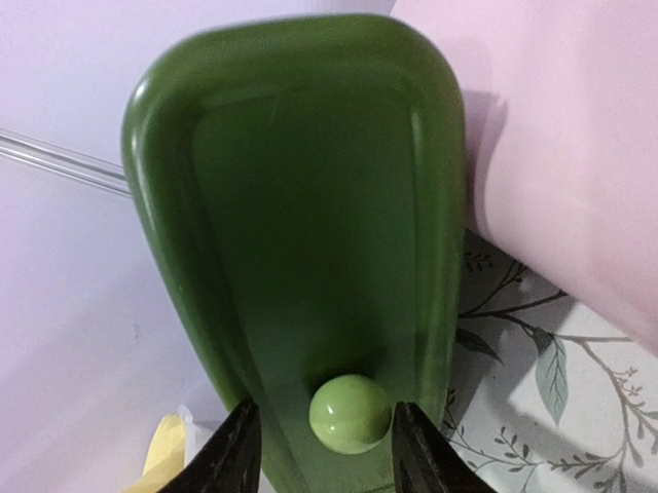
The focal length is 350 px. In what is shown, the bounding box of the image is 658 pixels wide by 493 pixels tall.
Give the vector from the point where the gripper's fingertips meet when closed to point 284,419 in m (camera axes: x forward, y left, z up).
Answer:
(0.000, 0.013, -0.001)

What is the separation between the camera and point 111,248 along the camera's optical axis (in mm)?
424

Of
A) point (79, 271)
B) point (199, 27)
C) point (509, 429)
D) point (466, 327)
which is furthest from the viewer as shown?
point (79, 271)

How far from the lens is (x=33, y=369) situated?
31.7 centimetres

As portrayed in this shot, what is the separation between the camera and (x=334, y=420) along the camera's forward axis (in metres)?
0.082

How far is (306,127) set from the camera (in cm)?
6.4

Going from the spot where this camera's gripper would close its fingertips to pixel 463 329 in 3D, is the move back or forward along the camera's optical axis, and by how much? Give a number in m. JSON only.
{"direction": "forward", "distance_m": 0.068}

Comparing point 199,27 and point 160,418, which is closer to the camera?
point 199,27

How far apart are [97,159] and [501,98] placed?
0.517m

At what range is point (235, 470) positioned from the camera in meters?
0.067

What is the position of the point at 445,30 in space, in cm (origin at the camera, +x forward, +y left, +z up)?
(10.8, -4.4, 7.8)

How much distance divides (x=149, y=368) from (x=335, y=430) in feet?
1.332

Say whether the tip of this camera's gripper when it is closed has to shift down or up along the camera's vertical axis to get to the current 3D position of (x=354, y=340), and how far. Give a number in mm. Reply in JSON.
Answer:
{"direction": "up", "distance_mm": 27}

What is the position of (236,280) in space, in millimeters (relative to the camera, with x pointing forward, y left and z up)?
(73, 19, -8)

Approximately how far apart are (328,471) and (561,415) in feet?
0.295

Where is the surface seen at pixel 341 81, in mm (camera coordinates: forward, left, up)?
(61, -3, 30)

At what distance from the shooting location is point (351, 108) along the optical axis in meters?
0.064

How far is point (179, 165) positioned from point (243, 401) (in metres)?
0.063

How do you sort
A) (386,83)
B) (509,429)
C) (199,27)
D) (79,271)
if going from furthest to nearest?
(79,271)
(199,27)
(509,429)
(386,83)

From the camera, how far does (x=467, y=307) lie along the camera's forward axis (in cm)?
16.4

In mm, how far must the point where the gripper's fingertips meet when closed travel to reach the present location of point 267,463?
32

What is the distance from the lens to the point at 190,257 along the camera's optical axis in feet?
0.219

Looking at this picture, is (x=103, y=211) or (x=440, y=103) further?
(x=103, y=211)

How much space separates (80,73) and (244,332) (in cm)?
38.8

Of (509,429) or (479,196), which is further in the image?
(509,429)

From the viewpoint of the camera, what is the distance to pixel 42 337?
1.107ft

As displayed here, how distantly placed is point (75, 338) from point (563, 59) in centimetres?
50.9
